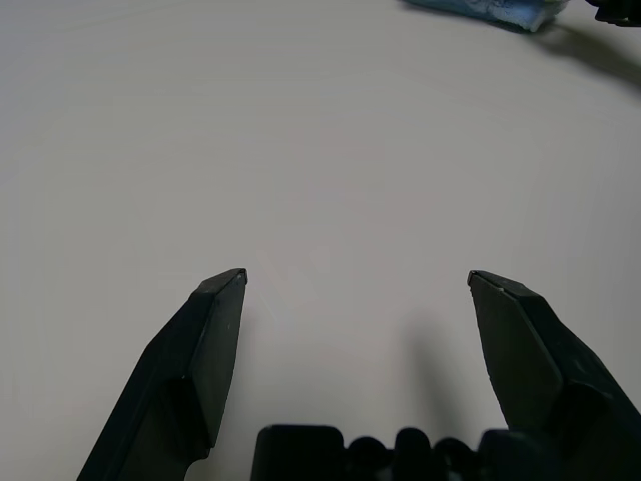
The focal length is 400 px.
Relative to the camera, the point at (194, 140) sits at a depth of 0.268 m.
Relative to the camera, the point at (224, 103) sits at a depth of 0.306 m.
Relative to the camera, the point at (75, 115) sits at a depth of 0.281 m.
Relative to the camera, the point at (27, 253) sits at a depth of 0.193 m.
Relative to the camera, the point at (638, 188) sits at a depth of 0.265 m.
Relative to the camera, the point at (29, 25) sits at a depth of 0.388 m.
